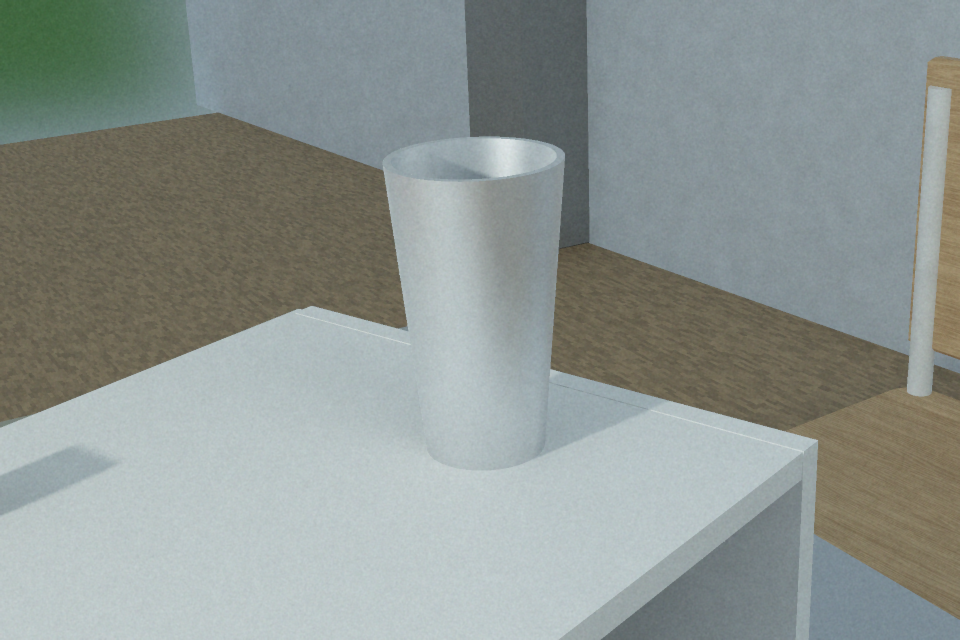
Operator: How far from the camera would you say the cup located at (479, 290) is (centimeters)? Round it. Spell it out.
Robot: fifty-one centimetres
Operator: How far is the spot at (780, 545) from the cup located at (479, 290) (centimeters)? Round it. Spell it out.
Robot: sixteen centimetres
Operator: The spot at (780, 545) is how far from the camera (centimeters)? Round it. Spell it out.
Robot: fifty-six centimetres
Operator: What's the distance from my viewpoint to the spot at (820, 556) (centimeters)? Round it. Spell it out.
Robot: seventy-nine centimetres
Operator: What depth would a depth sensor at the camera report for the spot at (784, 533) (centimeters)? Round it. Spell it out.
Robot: fifty-six centimetres
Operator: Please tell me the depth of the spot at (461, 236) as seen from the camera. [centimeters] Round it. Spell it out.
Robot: fifty centimetres
